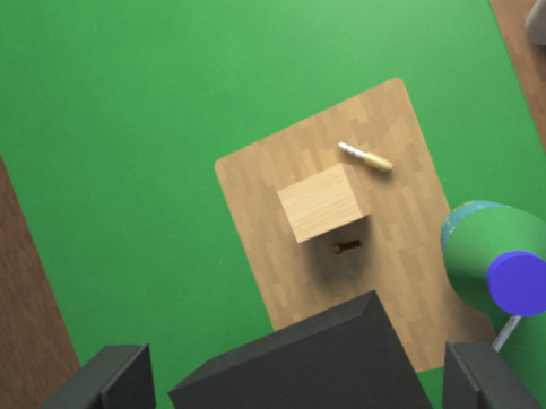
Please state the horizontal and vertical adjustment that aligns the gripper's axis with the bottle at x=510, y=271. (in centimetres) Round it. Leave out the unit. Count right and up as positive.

(10, 1)

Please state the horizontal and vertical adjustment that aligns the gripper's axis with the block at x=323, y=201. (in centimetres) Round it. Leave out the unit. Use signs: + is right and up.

(1, 2)

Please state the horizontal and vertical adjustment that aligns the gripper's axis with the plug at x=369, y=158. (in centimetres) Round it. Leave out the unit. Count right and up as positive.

(5, 6)

